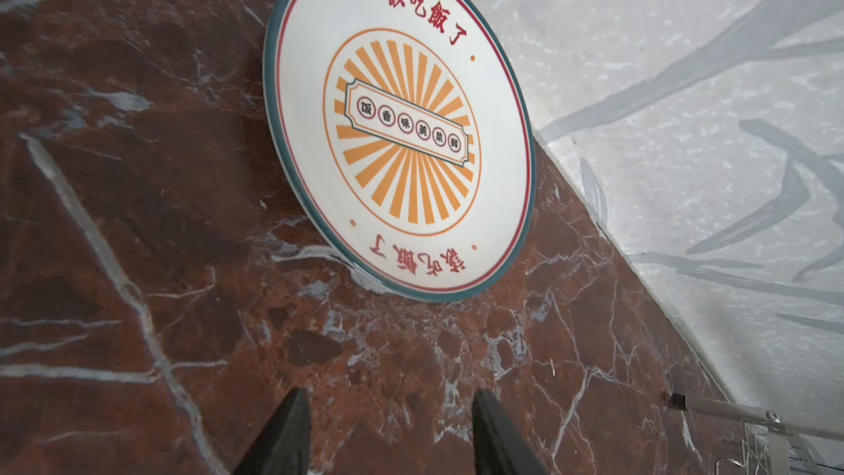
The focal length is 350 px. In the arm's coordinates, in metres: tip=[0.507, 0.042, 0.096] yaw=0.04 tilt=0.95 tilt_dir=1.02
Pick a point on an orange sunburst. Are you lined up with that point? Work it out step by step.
Orange sunburst: pixel (398, 122)
Spot straight below the gripper: (285, 371)
Offset right in the image ≈ 0.057 m
Offset up in the image ≈ 0.130 m
Image right, in the arm's axes = (cos(yaw), sin(yaw)) = (cos(0.04), sin(0.04)) = (0.999, 0.040)
Image up, in the arm's axes = (-sin(yaw), cos(yaw)) = (-0.040, 0.999)
Move = offset right × image right + offset up × image up = 0.057 × (0.999, 0.040) + 0.130 × (-0.040, 0.999) = (0.052, 0.132) m
New position = tip + move = (0.507, 0.042) + (0.052, 0.132) = (0.559, 0.174) m
Length of the move = √(0.052² + 0.132²) = 0.142 m
Lined up (within 0.02 m)? 0.142 ≥ 0.02, so no
